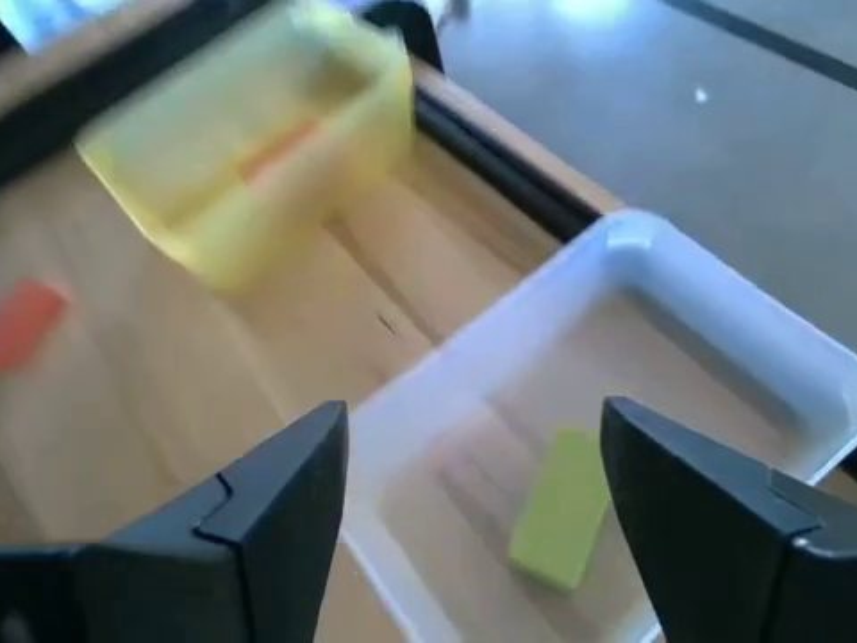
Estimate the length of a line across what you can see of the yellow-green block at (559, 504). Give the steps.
Real size ≈ 3.0 cm
Edges: (531, 492), (600, 522)
Size in pixels = √((600 − 531)² + (522 − 492)²) = 75 px
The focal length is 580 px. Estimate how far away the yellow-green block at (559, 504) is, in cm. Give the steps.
Depth = focal length × real size ÷ size in pixels = 580 × 3.0 ÷ 75 = 23.2 cm
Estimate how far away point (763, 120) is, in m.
1.42
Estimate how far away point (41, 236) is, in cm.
42.6
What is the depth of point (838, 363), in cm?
22.6
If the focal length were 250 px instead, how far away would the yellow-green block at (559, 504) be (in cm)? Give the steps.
Depth = focal length × real size ÷ size in pixels = 250 × 3.0 ÷ 75 = 10.0 cm
